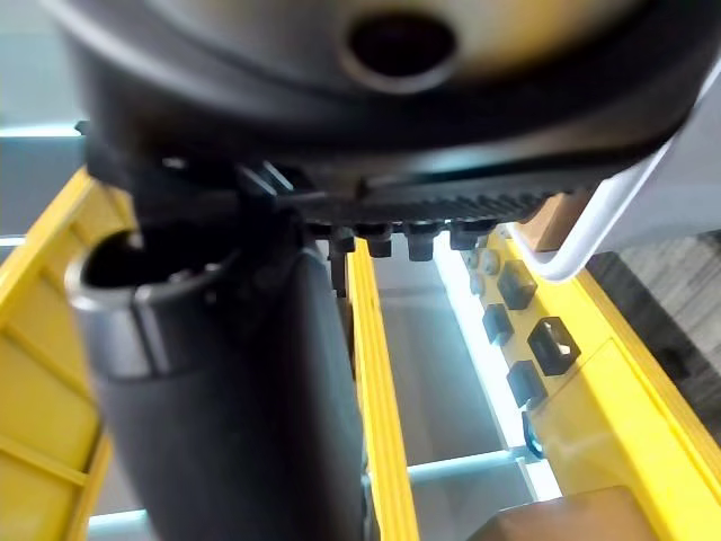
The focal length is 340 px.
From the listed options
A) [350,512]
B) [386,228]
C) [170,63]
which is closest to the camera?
[170,63]

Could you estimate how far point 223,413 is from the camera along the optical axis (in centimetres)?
5.0

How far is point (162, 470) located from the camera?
0.05 metres

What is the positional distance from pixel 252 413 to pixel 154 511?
2.3cm

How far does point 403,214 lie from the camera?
75 mm

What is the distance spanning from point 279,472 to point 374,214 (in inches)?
2.06

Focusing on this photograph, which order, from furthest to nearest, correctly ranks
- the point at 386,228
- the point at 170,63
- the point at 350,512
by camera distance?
the point at 386,228 → the point at 350,512 → the point at 170,63

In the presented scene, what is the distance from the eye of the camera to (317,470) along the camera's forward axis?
6.4 centimetres

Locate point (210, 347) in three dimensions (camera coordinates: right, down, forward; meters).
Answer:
(-0.022, 0.010, 0.048)

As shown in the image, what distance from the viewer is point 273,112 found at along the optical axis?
48mm

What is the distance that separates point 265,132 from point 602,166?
5.4 centimetres

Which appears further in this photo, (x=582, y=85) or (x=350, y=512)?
(x=350, y=512)

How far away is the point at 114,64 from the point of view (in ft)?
0.15

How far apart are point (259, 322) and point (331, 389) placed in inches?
0.87

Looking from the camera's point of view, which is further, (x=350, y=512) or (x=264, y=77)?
(x=350, y=512)

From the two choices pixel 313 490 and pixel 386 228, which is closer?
pixel 313 490

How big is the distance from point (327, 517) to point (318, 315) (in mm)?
41

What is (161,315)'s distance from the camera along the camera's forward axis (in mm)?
45

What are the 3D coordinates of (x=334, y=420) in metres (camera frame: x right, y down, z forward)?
(-0.007, 0.028, 0.067)

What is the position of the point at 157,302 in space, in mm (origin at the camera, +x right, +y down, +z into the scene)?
(-28, 4, 45)

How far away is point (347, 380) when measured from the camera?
0.07m

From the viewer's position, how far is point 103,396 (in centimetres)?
4.8

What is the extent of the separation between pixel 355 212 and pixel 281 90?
3.0 centimetres
